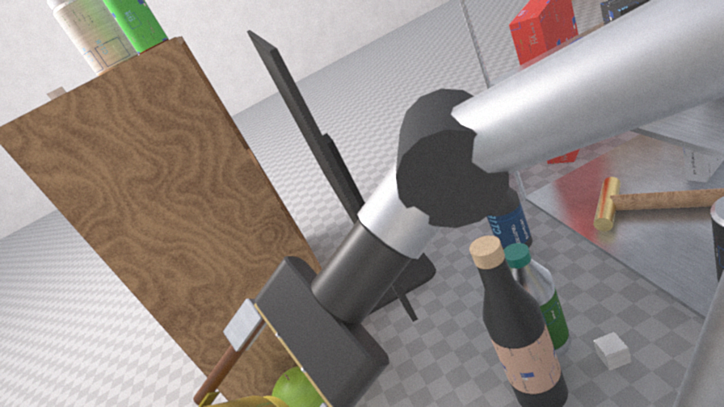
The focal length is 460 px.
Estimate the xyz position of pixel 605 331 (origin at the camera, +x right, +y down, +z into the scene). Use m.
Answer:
(0.306, 0.161, 0.583)

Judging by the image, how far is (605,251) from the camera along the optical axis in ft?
2.242

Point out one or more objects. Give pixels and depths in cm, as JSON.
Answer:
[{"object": "bottle", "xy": [518, 330], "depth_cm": 46.6}, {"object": "block", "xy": [612, 350], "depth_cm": 52.9}, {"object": "hammer", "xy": [646, 201], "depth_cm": 70.1}]

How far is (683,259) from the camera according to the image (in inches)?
24.12

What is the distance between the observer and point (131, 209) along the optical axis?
21.85 inches

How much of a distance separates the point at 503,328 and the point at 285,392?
1.043 feet

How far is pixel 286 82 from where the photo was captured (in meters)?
0.440

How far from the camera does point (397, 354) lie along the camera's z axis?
69.7 centimetres

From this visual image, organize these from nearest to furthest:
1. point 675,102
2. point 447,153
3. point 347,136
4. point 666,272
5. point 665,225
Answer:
point 675,102 < point 447,153 < point 666,272 < point 665,225 < point 347,136

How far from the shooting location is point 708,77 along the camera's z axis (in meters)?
0.192

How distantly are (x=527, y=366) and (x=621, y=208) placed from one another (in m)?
0.370

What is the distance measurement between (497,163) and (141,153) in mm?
431

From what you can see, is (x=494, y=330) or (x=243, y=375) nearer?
(x=494, y=330)

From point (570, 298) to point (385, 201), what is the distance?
18.05 inches

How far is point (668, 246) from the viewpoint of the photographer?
64.0cm

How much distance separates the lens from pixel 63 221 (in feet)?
8.028

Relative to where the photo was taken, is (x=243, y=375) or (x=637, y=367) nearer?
(x=637, y=367)

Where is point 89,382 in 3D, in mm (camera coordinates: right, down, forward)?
(-593, 389, 1007)
